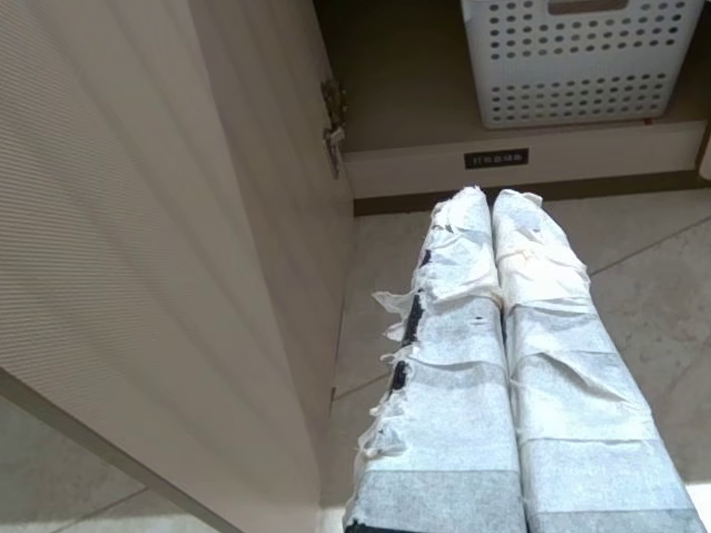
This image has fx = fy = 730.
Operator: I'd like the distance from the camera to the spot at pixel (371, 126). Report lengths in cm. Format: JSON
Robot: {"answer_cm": 87.7}
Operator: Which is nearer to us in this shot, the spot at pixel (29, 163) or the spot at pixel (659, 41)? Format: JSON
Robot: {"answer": "spot at pixel (29, 163)"}
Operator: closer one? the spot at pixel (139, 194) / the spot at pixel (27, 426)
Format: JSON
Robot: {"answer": "spot at pixel (139, 194)"}
